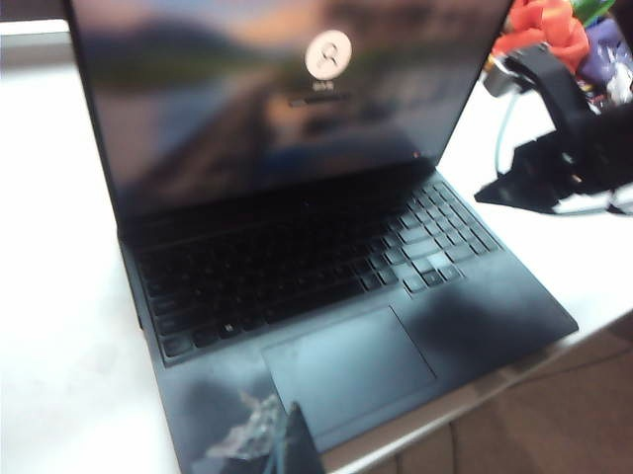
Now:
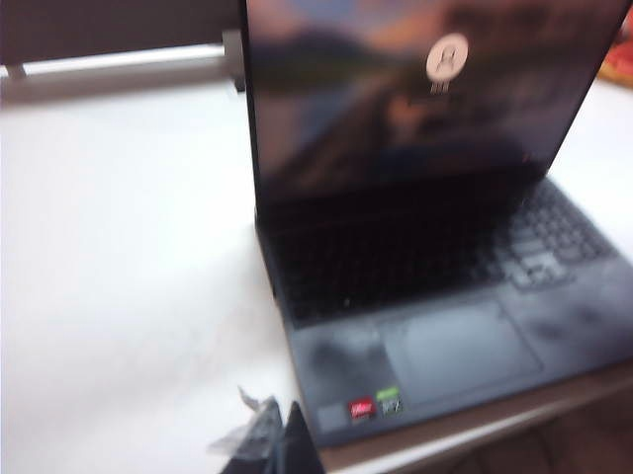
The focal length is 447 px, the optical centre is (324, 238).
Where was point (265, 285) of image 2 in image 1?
[133, 313]
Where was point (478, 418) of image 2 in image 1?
[371, 444]
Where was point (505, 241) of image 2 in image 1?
[398, 243]
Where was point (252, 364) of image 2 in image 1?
[115, 414]
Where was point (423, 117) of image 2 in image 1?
[307, 116]
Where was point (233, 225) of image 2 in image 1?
[94, 240]
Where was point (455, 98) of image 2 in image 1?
[341, 96]
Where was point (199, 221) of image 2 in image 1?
[49, 237]
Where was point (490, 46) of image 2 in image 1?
[373, 41]
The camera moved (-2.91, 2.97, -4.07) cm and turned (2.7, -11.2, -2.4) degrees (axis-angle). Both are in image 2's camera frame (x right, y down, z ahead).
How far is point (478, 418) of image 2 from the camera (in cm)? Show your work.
In image 1: (371, 444)
Lens distortion: small
Without the rotation = (371, 444) rotated by (-2.7, 11.2, 2.4) degrees = (455, 483)
Parallax in y = 483 - 418 = 65 px
Pixels from centre = 483 - 238 = 245 px
Depth = (focal length * move down - pixels from centre * move ahead) / parallax = (447 * 2.97 - 245 * (-4.07)) / 65 = (1327.59 - (-997.15)) / 65 = 2324.74 / 65 = 35.8 cm
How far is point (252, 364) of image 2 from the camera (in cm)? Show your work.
In image 1: (115, 414)
Lens distortion: small
Without the rotation = (115, 414) rotated by (-2.7, 11.2, 2.4) degrees = (204, 419)
Parallax in y = 419 - 364 = 55 px
Pixels from centre = 419 - 238 = 181 px
Depth = (focal length * move down - pixels from centre * move ahead) / parallax = (447 * 2.97 - 181 * (-4.07)) / 55 = (1327.59 - (-736.67)) / 55 = 2064.26 / 55 = 37.5 cm
